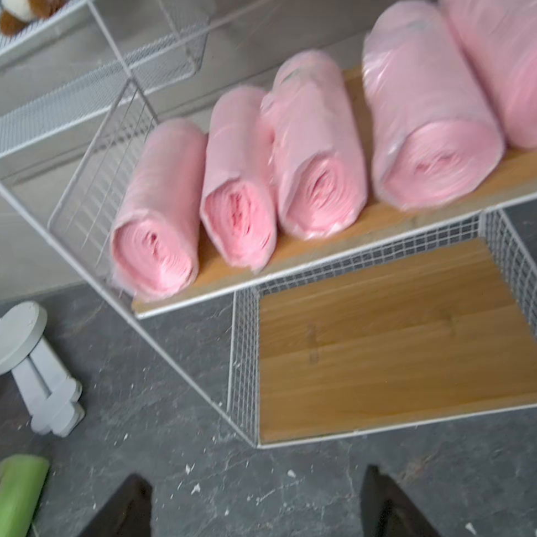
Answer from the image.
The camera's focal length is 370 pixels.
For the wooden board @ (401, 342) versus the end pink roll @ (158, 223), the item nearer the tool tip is the end pink roll.
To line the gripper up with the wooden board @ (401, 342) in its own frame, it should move 14.9 cm to the right and 15.1 cm down.
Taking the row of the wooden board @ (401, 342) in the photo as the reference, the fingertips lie below it.
